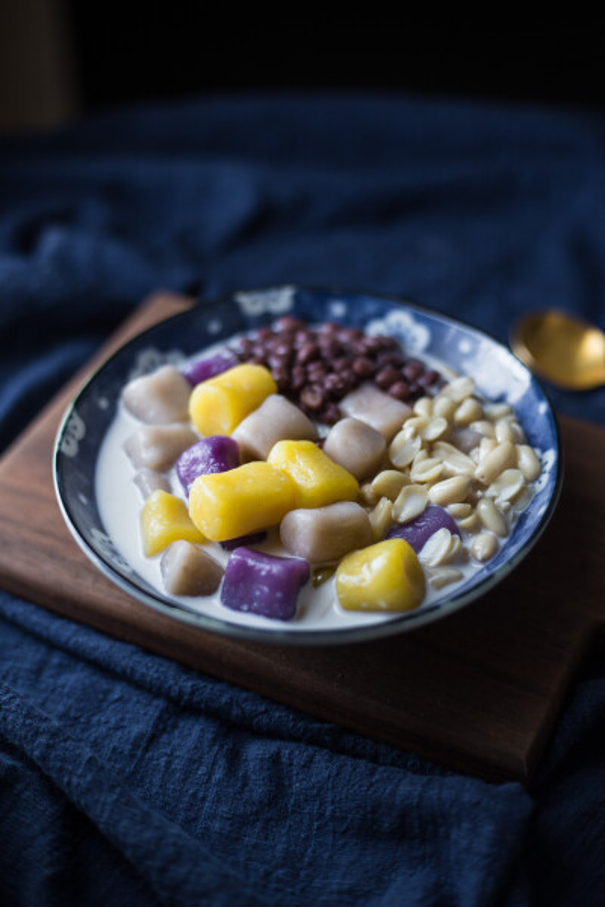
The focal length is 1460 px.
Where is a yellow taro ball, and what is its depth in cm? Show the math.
Pixel: (239, 501)
Endpoints: (189, 514), (292, 486)
Size in the image = √((292 - 189)² + (514 - 486)²) = 107 px
Real size ≈ 3.5 cm
Depth = focal length × real size / size in the image = 1460 × 3.5 / 107 = 47.8 cm
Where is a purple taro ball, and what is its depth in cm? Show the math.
Pixel: (263, 584)
Endpoints: (223, 581), (303, 585)
Size in the image = √((303 - 223)² + (585 - 581)²) = 80 px
Real size ≈ 2.6 cm
Depth = focal length × real size / size in the image = 1460 × 2.6 / 80 = 47.5 cm
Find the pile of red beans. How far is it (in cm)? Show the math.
Pixel: (333, 365)
Endpoints: (235, 349), (442, 381)
Size in the image = √((442 - 235)² + (381 - 349)²) = 209 px
Real size ≈ 8.0 cm
Depth = focal length × real size / size in the image = 1460 × 8.0 / 209 = 55.9 cm
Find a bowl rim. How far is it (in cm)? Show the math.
Pixel: (312, 634)
Endpoints: (58, 493), (552, 511)
Size in the image = √((552 - 58)² + (511 - 493)²) = 494 px
Real size ≈ 15.3 cm
Depth = focal length × real size / size in the image = 1460 × 15.3 / 494 = 45.2 cm
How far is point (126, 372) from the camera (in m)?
0.571
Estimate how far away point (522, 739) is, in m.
0.474
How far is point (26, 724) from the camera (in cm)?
47.9
